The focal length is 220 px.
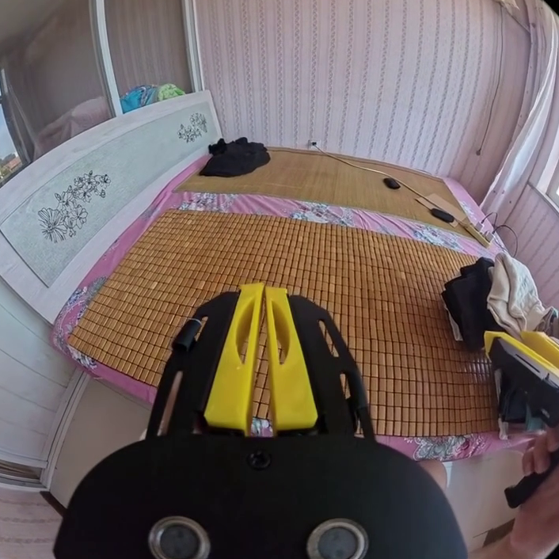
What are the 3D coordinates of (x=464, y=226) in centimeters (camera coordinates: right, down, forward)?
(147.7, -42.9, 140.7)

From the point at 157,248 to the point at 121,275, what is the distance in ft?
0.839

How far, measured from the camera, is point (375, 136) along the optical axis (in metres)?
1.937

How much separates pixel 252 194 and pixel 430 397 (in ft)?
5.054

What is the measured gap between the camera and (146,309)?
0.885 meters

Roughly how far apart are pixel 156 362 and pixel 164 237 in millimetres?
769

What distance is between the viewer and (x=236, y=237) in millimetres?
1197

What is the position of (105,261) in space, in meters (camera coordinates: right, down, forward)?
(-1.025, -0.112, 1.076)

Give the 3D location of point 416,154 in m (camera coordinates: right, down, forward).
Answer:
(1.482, -1.347, 1.942)

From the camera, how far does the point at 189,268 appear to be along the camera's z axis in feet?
3.431

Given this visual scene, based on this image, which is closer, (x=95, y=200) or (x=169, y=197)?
(x=95, y=200)

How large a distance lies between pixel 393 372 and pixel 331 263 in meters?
0.576

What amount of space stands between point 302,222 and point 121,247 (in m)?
1.118

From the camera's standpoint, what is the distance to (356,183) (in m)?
1.682

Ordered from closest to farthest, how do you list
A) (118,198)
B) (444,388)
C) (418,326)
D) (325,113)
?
(444,388)
(418,326)
(118,198)
(325,113)

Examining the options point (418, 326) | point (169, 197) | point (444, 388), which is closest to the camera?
point (444, 388)

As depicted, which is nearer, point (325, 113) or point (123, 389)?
point (123, 389)

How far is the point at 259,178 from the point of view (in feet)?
5.538

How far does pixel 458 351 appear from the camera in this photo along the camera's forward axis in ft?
2.517

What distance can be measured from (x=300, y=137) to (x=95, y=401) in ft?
9.982

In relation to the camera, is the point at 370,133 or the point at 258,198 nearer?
the point at 258,198

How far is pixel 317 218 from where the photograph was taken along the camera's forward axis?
4.363ft

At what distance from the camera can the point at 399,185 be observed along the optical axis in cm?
166.4
